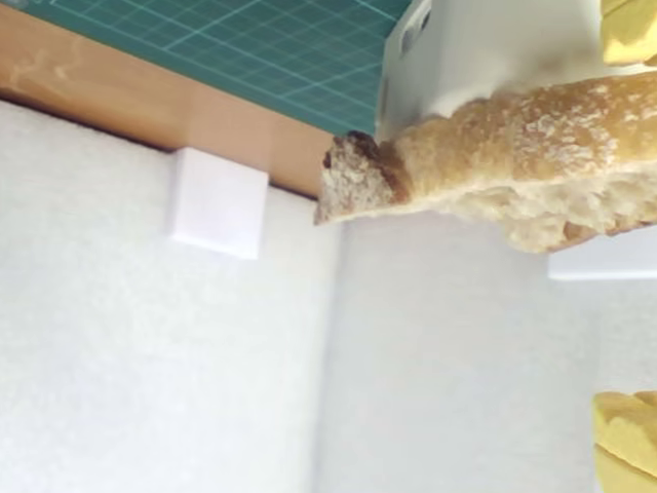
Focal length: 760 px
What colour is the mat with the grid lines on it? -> The gridded mat is green.
Find out if the surface at (463, 75) is farther than 20 cm from the camera
Write 1 for yes and 0 for no. -> 1
I'm trying to tell which is farther from the camera, the surface at (187, 164) or the surface at (163, 43). -> The surface at (187, 164)
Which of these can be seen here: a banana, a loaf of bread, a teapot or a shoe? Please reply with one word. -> Bread
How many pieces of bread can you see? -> Just one piece.
Going by depth from the camera, is the surface at (240, 466) the nearer one relative to the bread at (558, 149)? Write 1 for yes and 0 for no. -> 0
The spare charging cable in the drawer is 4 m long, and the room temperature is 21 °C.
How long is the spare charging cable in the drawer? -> The spare charging cable is 4 m long.
Along the viewing direction, how far away is the surface at (214, 202)? -> Roughly 54 cm
